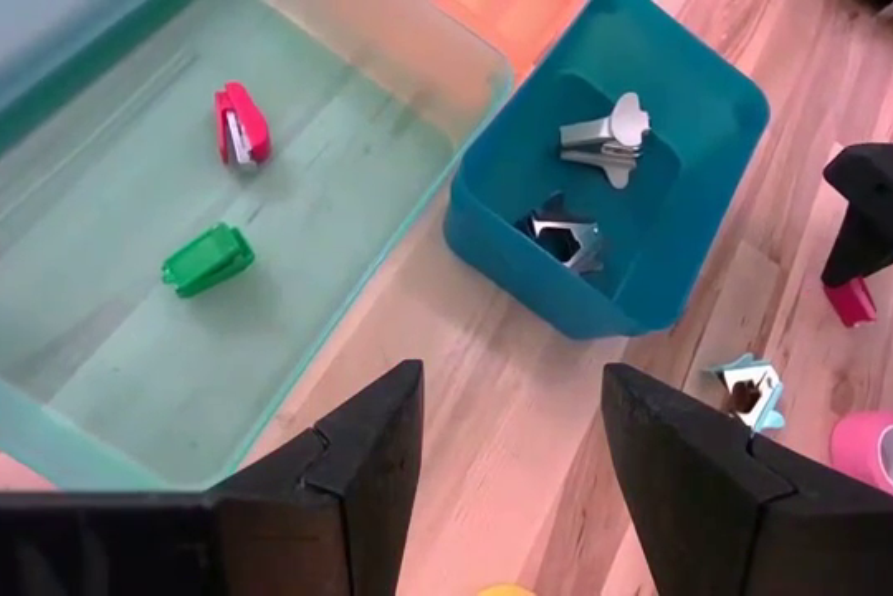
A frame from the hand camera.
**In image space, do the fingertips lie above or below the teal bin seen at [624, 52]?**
below

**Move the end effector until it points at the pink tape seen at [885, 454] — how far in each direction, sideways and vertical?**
0.249 metres right and 0.146 metres down

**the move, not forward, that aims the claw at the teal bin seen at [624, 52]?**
0.089 metres right and 0.090 metres up

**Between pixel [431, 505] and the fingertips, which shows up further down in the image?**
pixel [431, 505]

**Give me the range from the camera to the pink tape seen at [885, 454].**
0.330 metres

